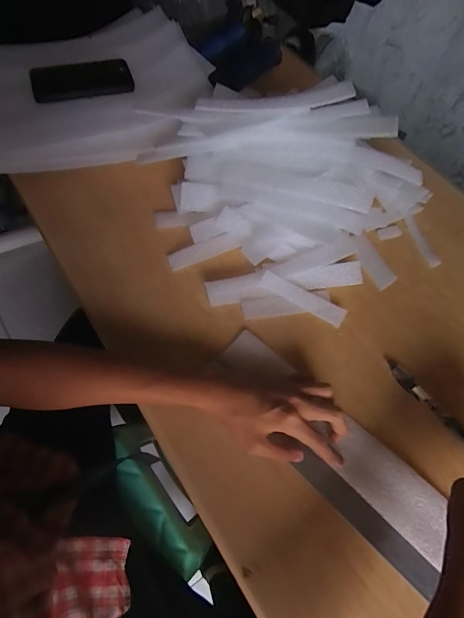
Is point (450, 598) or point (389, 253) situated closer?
point (450, 598)

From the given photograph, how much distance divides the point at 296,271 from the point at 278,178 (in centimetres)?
12.1

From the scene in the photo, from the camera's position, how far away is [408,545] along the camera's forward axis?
35.9 centimetres

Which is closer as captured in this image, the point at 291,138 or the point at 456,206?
the point at 291,138

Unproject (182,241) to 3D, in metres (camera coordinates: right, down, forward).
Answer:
(-0.071, -0.093, 0.479)

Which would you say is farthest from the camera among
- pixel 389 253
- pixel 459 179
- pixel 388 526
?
pixel 459 179

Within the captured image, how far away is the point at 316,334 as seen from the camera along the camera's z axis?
45.3 cm

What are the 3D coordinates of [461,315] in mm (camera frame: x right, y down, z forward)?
(290, 9, 477)

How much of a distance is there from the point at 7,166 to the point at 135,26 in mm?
357

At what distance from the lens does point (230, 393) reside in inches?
14.32

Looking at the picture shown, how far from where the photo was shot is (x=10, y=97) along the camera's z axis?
0.492 m

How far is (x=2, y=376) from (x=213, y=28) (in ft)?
2.171

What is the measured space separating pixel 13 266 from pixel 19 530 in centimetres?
116.9

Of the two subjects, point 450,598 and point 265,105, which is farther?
point 265,105

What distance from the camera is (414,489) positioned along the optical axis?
15.02 inches

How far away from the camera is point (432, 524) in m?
0.369

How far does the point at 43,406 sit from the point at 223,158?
377 millimetres

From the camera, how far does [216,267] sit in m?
0.473

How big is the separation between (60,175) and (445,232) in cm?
56.3

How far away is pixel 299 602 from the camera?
1.094ft

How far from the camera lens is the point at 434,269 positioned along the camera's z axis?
508mm

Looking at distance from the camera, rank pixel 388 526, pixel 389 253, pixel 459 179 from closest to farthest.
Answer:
pixel 388 526
pixel 389 253
pixel 459 179

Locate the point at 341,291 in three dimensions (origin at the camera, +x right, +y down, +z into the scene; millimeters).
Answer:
(140, -23, 471)
